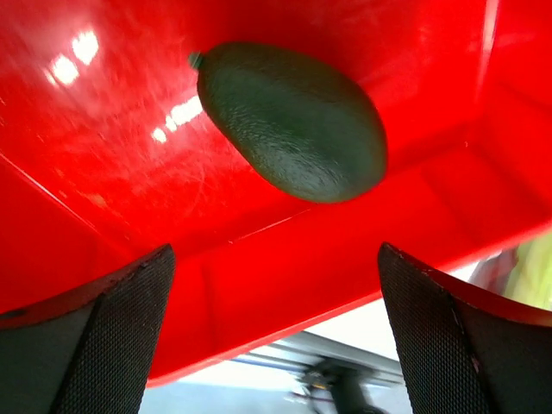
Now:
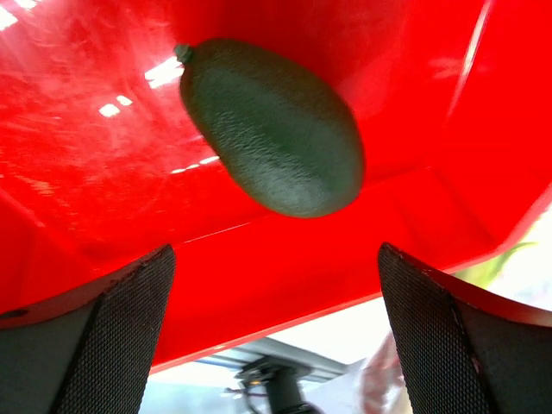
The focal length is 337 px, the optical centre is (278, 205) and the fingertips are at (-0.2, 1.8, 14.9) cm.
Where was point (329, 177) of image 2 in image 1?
[346, 157]
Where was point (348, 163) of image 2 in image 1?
[365, 141]
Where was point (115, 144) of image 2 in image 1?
[153, 155]
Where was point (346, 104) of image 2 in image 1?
[357, 86]
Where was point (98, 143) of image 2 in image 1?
[139, 155]
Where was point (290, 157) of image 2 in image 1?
[303, 141]
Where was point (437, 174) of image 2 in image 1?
[478, 149]
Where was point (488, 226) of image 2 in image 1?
[540, 196]
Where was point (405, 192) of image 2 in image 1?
[442, 171]
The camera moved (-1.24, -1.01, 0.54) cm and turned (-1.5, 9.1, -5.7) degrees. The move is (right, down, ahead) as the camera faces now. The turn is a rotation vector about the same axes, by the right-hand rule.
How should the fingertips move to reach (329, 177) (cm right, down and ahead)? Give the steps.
Match in image 1: (346, 157)
Lens distortion: small
Without the rotation = (346, 157) rotated by (1.5, -9.1, 5.7) degrees = (297, 153)
Parallax in x = 297 − 329 = -32 px
Pixels from centre = 297 − 278 = 19 px
Depth = (focal length × move right − pixels from centre × move ahead) / parallax = (337 × (-1.24) − 19 × 0.54) / (-32) = (-417.88 − 10.26) / (-32) = -428.14 / (-32) = 13.4 cm
Right of the camera = (x − centre x) × depth / focal length = (329 − 278) × 13.4 / 337 = 2.0 cm
Down from the camera = (y − centre y) × depth / focal length = (177 − 205) × 13.4 / 337 = -1.1 cm
From the fingertips = (right, down, depth) − fingertips = (2.0, -1.1, 13.4) − (-0.2, 1.8, 14.9) = (2.2, -2.9, -1.5) cm
If I closed now, would that point be between the fingertips? no
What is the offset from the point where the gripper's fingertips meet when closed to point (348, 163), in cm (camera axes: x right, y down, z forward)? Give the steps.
Match in image 1: (365, 141)
Lens distortion: small
Without the rotation = (365, 141) rotated by (1.5, -9.1, 5.7) degrees = (316, 140)
Parallax in x = 316 − 348 = -32 px
Pixels from centre = 316 − 278 = 38 px
Depth = (focal length × move right − pixels from centre × move ahead) / parallax = (337 × (-1.24) − 38 × 0.54) / (-32) = (-417.88 − 20.52) / (-32) = -438.4 / (-32) = 13.7 cm
Right of the camera = (x − centre x) × depth / focal length = (348 − 278) × 13.7 / 337 = 2.8 cm
Down from the camera = (y − centre y) × depth / focal length = (163 − 205) × 13.7 / 337 = -1.7 cm
From the fingertips = (right, down, depth) − fingertips = (2.8, -1.7, 13.7) − (-0.2, 1.8, 14.9) = (3.0, -3.5, -1.2) cm
If I closed now, would that point be between the fingertips? no
